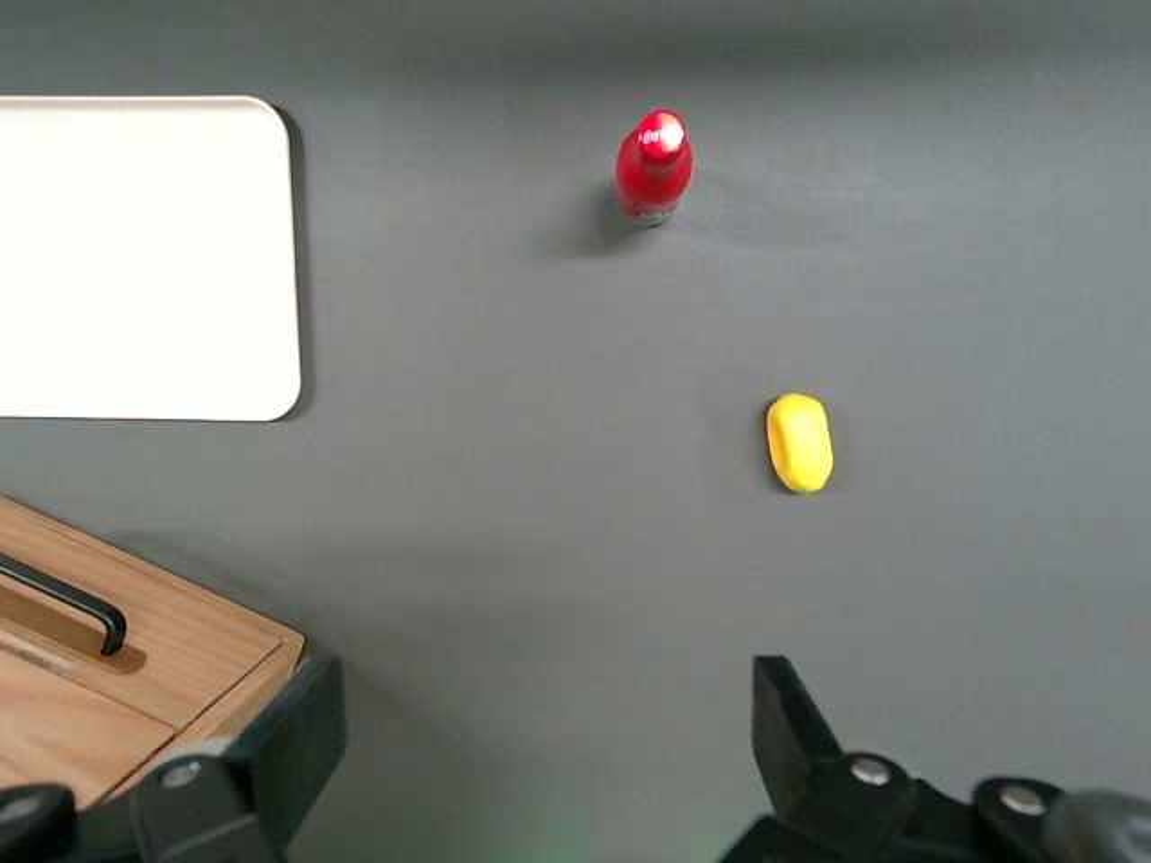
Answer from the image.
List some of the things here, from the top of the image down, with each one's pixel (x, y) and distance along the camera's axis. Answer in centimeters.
1. red bottle: [655, 162]; 42.8 cm
2. white tray: [148, 259]; 58.2 cm
3. yellow block: [797, 428]; 54.6 cm
4. wooden drawer box: [193, 664]; 49.7 cm

